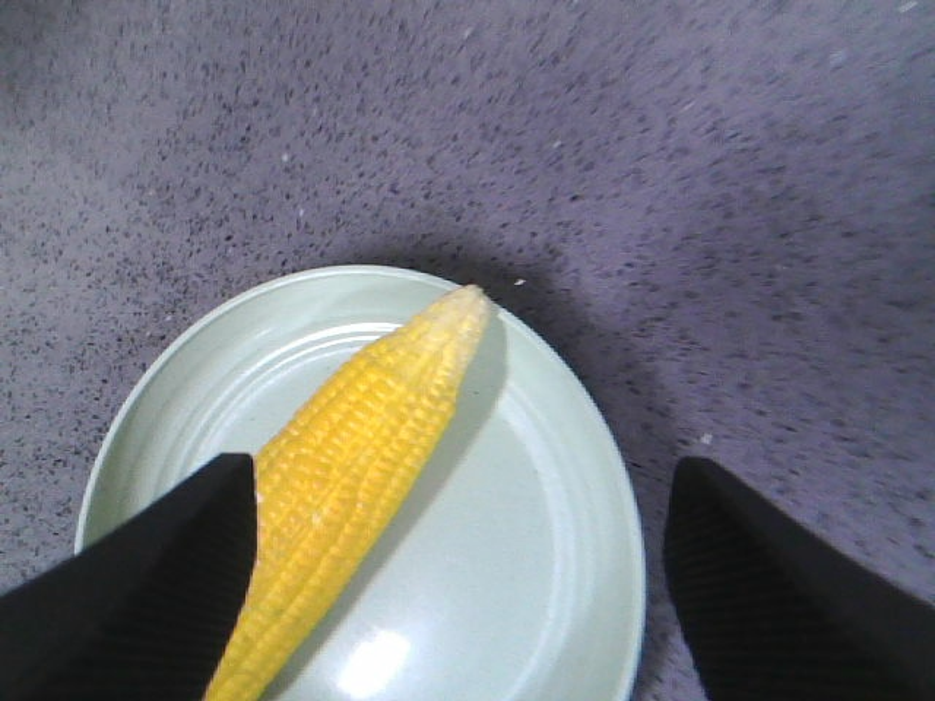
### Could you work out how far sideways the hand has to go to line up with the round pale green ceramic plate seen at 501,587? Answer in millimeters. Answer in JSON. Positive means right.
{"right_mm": 13}

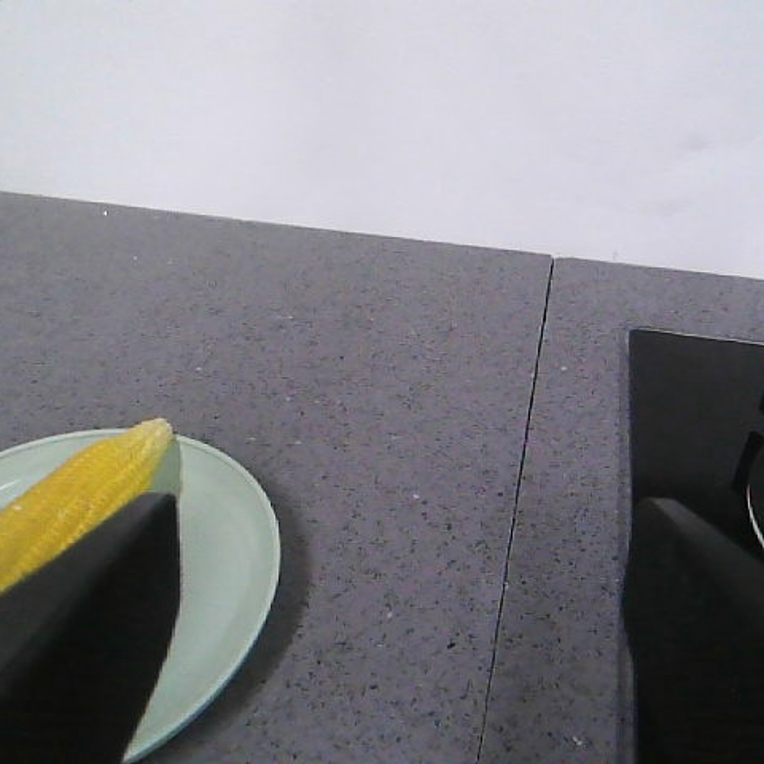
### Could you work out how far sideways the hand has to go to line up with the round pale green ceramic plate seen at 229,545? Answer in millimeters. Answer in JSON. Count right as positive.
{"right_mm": -85}

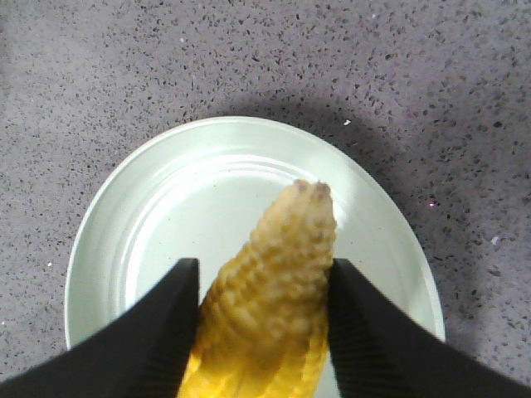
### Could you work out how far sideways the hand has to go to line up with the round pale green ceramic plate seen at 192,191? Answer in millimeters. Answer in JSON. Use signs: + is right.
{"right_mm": -38}

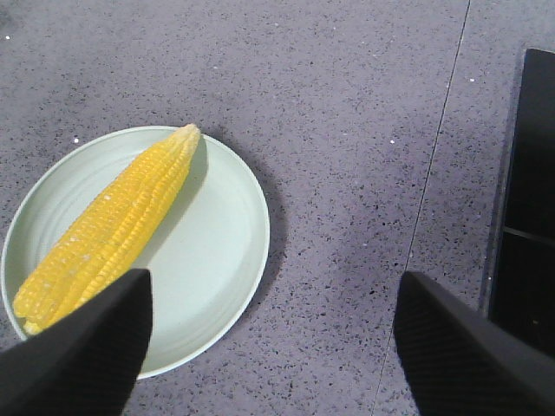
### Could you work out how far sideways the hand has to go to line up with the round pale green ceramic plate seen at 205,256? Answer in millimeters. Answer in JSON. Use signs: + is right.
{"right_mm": -53}

